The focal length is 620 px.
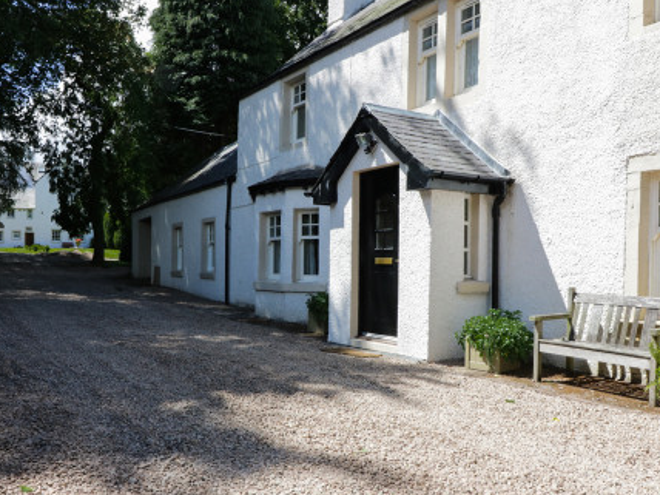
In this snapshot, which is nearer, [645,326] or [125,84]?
[645,326]

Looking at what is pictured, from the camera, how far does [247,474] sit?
3.92 m

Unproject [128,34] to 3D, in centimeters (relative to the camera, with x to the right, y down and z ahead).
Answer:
(-573, -604, 1771)

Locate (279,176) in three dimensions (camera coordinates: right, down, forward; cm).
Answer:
(-110, -153, 1355)

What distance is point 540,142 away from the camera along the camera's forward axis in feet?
27.6

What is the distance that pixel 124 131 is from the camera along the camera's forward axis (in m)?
25.1

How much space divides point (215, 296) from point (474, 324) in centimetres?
1025

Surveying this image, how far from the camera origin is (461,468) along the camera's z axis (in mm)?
4226

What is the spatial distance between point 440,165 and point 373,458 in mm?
4939

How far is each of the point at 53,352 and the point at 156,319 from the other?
393 cm

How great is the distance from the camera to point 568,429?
534cm

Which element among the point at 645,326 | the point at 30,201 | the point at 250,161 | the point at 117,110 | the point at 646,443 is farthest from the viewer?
the point at 30,201

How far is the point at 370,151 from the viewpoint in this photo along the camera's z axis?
9.39 m

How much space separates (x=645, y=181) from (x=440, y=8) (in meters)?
4.52

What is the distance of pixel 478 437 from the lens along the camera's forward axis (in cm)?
497

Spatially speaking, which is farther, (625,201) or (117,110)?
(117,110)

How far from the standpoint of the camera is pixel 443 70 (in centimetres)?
1000

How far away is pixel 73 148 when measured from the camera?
22334 millimetres

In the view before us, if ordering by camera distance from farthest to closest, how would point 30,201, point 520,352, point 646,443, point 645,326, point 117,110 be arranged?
point 30,201 > point 117,110 > point 520,352 > point 645,326 > point 646,443

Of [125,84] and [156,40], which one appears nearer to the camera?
[125,84]

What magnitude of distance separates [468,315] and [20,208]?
65917mm

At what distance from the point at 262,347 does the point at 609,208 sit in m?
4.91

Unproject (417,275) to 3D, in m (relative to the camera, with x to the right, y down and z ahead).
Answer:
(1.18, 0.38, 8.53)
